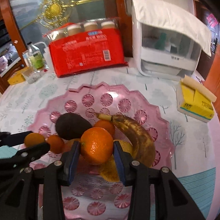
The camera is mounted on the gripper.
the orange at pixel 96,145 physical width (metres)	0.036
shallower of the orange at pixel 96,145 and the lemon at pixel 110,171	orange
